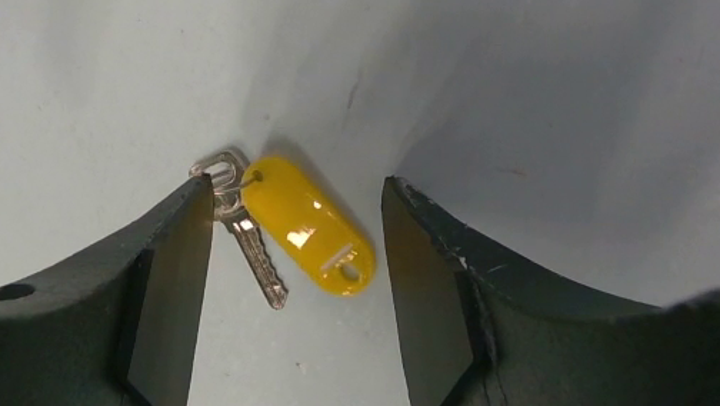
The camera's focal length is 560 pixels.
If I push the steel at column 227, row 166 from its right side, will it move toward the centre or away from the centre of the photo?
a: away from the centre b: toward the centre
a
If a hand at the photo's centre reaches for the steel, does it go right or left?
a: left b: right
a
